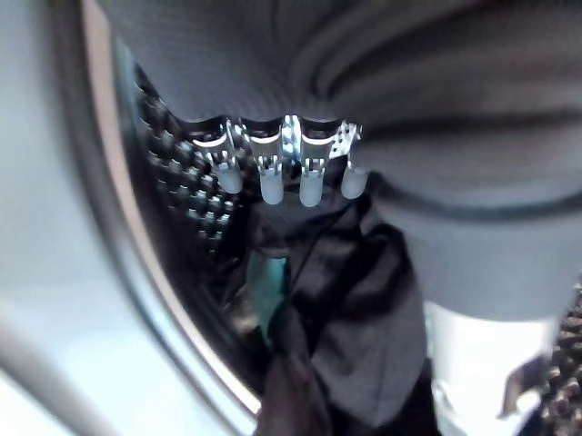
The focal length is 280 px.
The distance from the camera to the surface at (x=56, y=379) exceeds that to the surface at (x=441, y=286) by 4.0 centimetres.
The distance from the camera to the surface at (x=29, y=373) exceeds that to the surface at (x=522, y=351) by 3.4 centimetres.
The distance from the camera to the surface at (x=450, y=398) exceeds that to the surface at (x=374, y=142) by 3.8 centimetres.
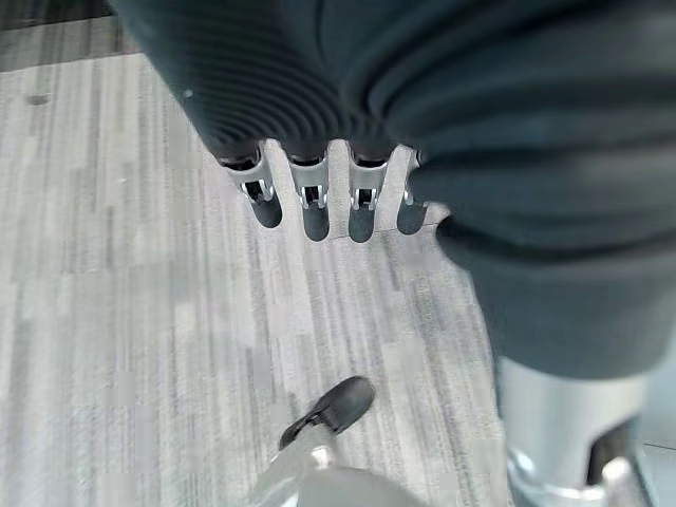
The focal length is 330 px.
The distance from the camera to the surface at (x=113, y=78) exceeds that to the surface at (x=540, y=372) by 60.8 centimetres.
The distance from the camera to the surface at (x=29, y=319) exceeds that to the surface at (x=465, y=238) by 46.3 centimetres.
